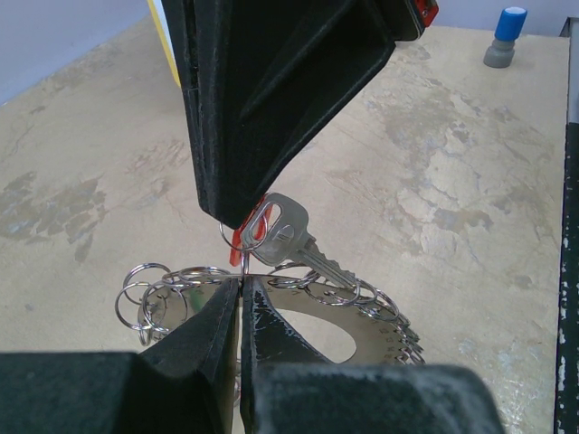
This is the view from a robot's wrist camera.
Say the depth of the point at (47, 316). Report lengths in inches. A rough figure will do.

around 12 inches

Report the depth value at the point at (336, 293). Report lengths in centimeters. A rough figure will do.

around 15 centimeters

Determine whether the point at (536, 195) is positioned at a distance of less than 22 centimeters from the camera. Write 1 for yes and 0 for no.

0

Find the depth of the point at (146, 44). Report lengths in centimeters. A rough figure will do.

around 65 centimeters

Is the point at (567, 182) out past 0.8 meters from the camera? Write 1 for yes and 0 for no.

0

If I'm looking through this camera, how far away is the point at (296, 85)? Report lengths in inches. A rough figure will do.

around 5 inches

